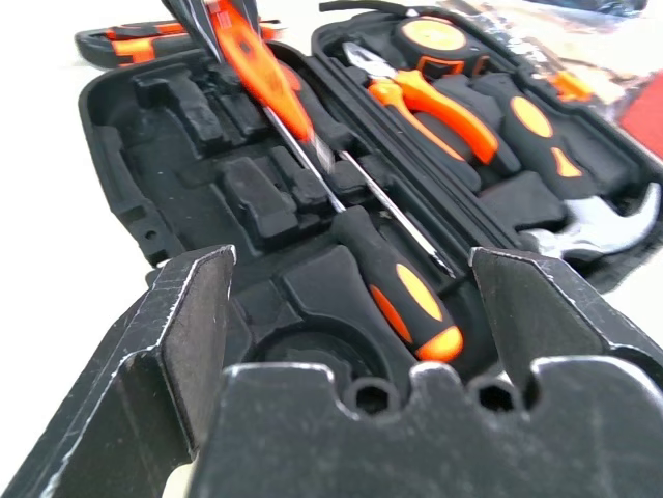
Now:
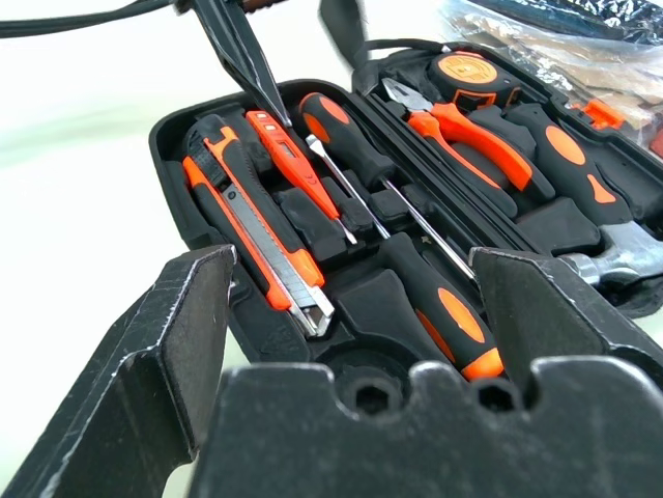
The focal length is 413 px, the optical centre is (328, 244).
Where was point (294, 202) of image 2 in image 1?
[241, 173]
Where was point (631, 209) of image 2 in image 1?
[595, 183]
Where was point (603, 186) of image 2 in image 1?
[568, 160]
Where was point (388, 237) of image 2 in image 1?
[343, 210]
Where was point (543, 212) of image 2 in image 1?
[507, 186]
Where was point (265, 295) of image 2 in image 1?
hidden
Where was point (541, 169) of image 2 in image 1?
[507, 142]
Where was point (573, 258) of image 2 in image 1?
[535, 234]
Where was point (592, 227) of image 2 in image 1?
[555, 202]
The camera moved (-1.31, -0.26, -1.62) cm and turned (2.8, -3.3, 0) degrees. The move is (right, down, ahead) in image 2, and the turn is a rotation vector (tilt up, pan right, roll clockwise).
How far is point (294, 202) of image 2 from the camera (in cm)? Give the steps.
In image 1: (241, 173)
Lens distortion: small
Without the rotation = (241, 173) rotated by (-2.8, 3.3, 0) degrees = (266, 194)
Parallax in x = 266 - 294 = -28 px
Pixels from centre = 266 - 328 = -62 px
Depth = (focal length × move right - pixels from centre × move ahead) / parallax = (413 × (-1.31) - (-62) × (-1.62)) / (-28) = (-541.03 - 100.44) / (-28) = -641.47 / (-28) = 22.9 cm
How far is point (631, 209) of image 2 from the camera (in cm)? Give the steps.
In image 1: (595, 183)
Lens distortion: small
Without the rotation = (595, 183) rotated by (-2.8, 3.3, 0) degrees = (628, 201)
Parallax in y = 201 - 209 = -8 px, too small to triangulate
Depth by eye ≈ 25.5 cm
